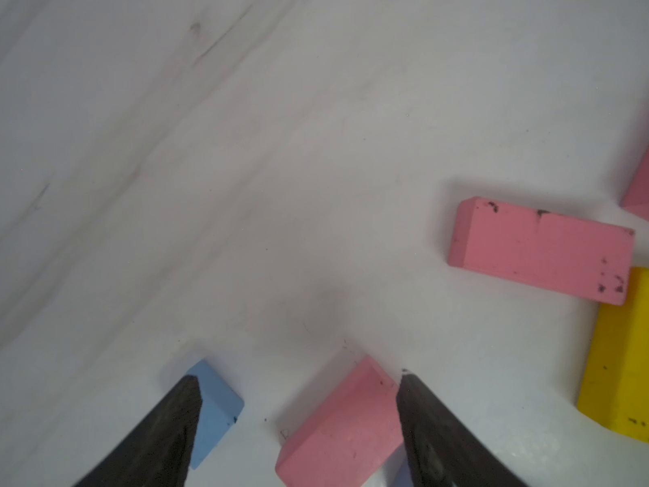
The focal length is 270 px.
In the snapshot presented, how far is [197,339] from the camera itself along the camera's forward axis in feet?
0.440

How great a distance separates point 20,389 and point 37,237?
0.078 m

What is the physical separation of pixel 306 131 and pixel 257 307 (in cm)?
8.6

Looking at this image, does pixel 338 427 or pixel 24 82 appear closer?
pixel 338 427

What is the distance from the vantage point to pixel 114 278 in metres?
0.136

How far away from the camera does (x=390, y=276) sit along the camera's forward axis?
0.133m

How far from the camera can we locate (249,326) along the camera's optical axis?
134 millimetres

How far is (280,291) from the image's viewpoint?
13.4 centimetres

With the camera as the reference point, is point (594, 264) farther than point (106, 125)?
No

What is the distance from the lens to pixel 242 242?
0.135m

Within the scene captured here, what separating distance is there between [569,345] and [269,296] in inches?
5.28

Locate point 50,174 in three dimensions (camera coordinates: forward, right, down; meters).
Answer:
(0.140, -0.155, -0.037)

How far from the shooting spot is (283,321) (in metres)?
0.133

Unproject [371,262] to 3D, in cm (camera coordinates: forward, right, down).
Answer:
(13.3, 2.2, 0.8)

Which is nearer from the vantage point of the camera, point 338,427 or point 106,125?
point 338,427

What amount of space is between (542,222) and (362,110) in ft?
0.291

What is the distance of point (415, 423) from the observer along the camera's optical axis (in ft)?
0.288

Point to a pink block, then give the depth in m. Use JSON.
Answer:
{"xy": [339, 426], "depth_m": 0.118}
